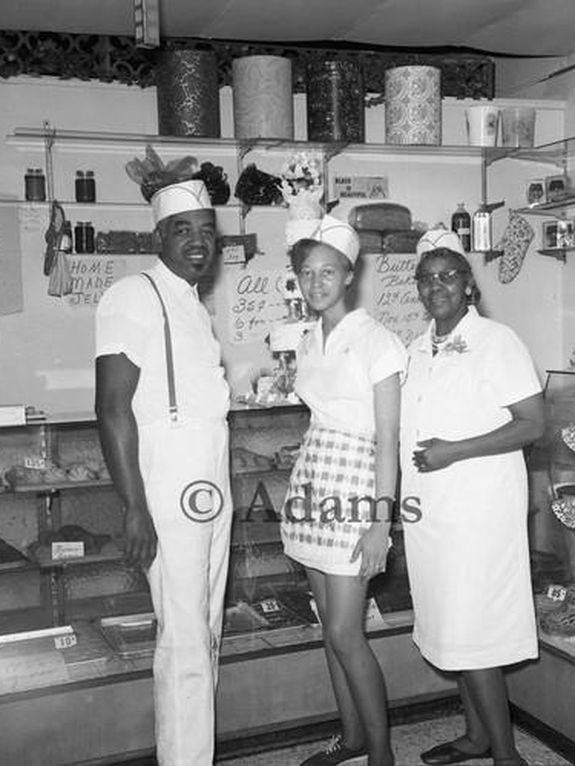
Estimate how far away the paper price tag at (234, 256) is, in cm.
483.2
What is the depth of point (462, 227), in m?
5.273
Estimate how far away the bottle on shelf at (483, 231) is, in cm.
525.0
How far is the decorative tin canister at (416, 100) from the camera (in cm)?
493.0
